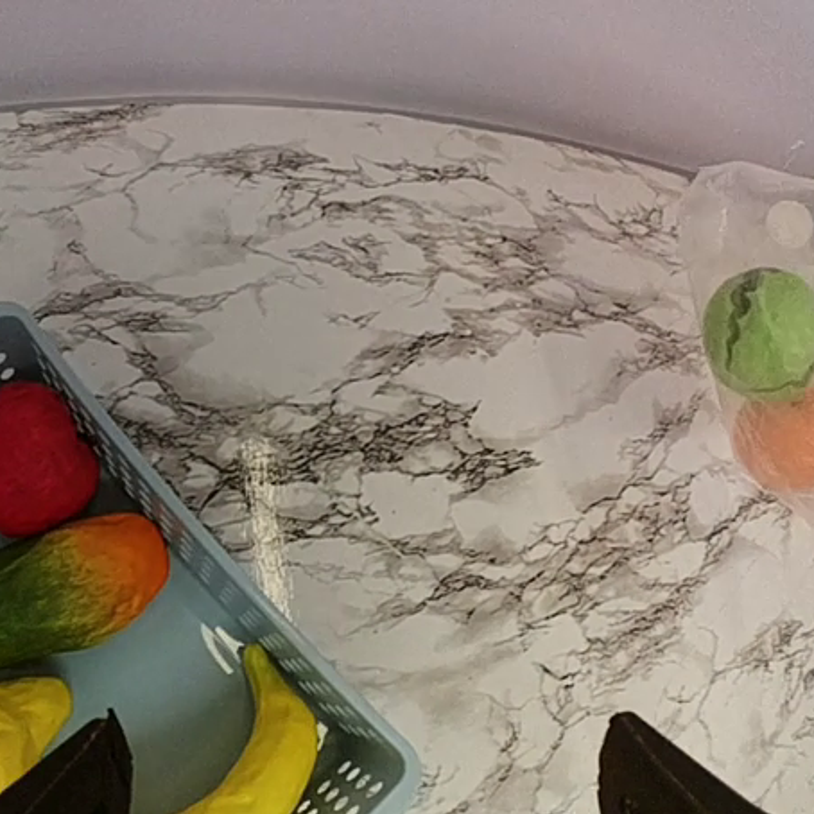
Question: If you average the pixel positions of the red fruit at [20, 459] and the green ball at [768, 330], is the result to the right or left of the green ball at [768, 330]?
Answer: left

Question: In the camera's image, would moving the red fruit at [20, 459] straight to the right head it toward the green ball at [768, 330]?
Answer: yes

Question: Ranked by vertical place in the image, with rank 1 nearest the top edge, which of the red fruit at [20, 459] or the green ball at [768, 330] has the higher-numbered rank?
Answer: the red fruit

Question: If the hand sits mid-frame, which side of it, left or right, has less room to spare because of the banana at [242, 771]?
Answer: left

